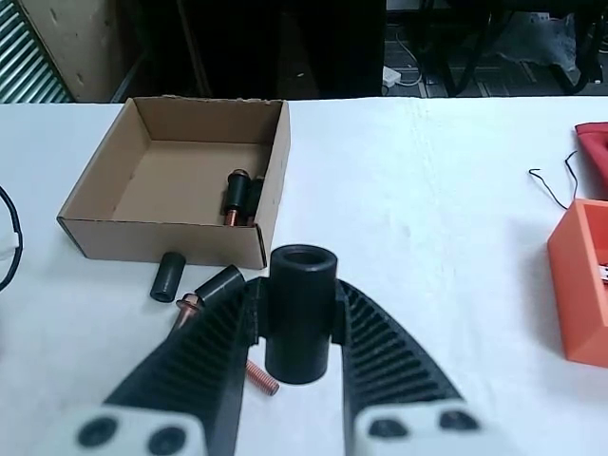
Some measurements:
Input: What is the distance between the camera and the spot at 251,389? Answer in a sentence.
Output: The camera sees the spot at 251,389 at a depth of 27.3 cm.
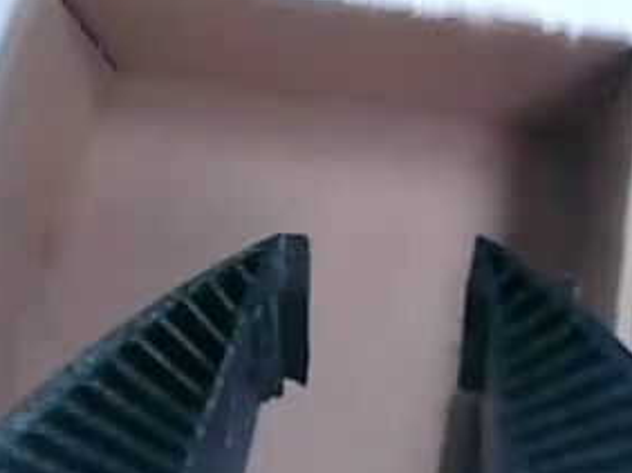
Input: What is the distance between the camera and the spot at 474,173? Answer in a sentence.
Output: The camera sees the spot at 474,173 at a depth of 26.6 cm.
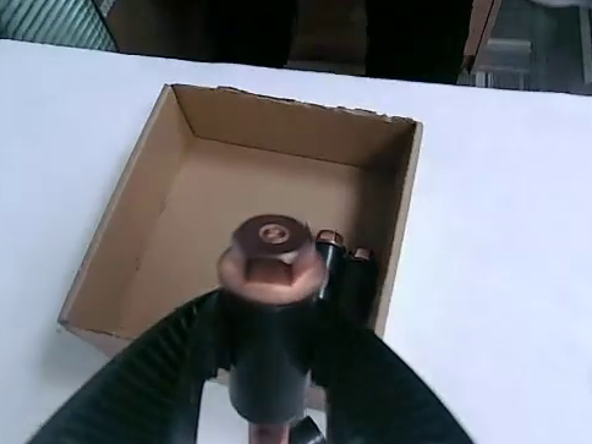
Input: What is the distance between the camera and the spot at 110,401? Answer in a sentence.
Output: The camera sees the spot at 110,401 at a depth of 9.4 cm.
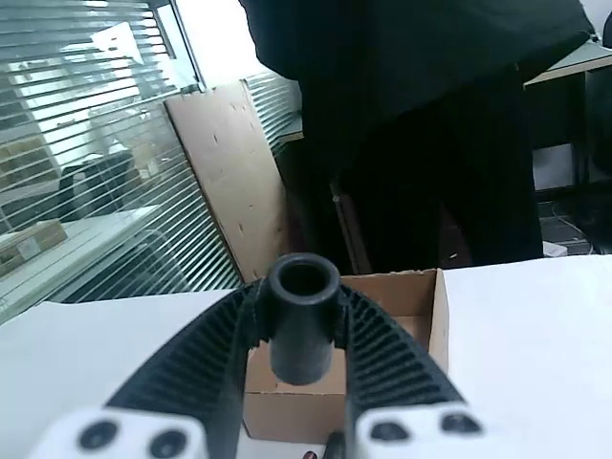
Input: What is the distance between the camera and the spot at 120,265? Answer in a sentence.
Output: The camera sees the spot at 120,265 at a depth of 93.3 cm.
